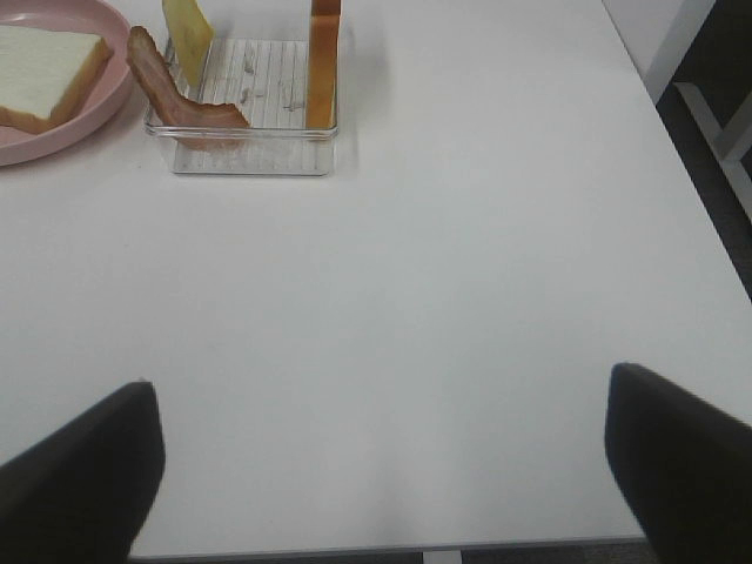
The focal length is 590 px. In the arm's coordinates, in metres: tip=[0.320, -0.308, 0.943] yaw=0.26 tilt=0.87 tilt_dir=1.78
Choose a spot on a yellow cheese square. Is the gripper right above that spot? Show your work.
Yellow cheese square: at (189, 28)
Where the gripper would land: (341, 520)
Error right in the image ≈ -0.131 m
Error up in the image ≈ 0.366 m
Image right, in the arm's axes = (cos(yaw), sin(yaw)) = (cos(0.26), sin(0.26)) = (0.966, 0.257)
Image up, in the arm's axes = (-sin(yaw), cos(yaw)) = (-0.257, 0.966)
Move = error right · image right + error up · image up = -0.131 · (0.966, 0.257) + 0.366 · (-0.257, 0.966) = (-0.221, 0.320) m
New position = tip + move = (0.320, -0.308) + (-0.221, 0.320) = (0.099, 0.012) m
Length of the move = √((-0.221)² + 0.320²) = 0.389 m
Lined up (within 0.02 m)? 0.389 ≥ 0.02, so no
